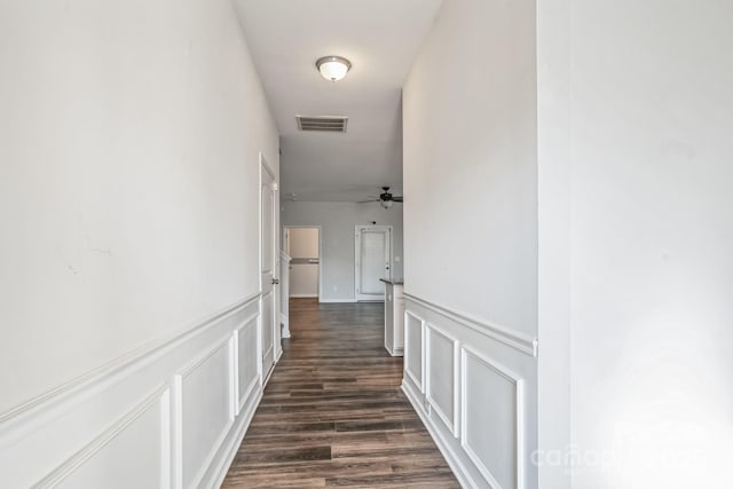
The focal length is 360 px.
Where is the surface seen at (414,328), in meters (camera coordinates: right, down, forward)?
(0.39, 0.68, 2.89)

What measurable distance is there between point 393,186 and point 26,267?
670 cm

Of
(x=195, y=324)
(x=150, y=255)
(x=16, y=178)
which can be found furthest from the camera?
(x=195, y=324)

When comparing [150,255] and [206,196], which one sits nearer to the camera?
[150,255]

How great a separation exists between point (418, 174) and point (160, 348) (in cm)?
208

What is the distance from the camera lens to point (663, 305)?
1.17m

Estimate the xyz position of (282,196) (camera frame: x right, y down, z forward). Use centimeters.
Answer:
(-192, -110, 812)

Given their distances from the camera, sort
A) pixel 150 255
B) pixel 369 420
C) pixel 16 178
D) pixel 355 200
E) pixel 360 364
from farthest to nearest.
pixel 355 200
pixel 360 364
pixel 369 420
pixel 150 255
pixel 16 178

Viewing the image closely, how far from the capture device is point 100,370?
871mm

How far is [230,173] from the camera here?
7.10ft

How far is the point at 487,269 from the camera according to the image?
61.2 inches

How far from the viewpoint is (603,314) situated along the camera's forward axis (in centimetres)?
117

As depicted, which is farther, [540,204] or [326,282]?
[326,282]

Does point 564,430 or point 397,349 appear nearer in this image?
point 564,430

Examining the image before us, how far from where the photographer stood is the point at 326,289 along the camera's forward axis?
356 inches

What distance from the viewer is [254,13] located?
7.18ft

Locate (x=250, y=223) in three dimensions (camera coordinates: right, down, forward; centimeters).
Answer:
(-89, -16, 271)

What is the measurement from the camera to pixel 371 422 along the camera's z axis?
99.2 inches

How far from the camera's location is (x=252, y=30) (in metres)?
2.36

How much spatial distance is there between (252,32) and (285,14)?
320mm

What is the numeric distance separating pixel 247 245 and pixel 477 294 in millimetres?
1712

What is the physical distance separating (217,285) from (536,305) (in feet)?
4.93

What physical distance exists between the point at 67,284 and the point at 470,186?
1569 millimetres
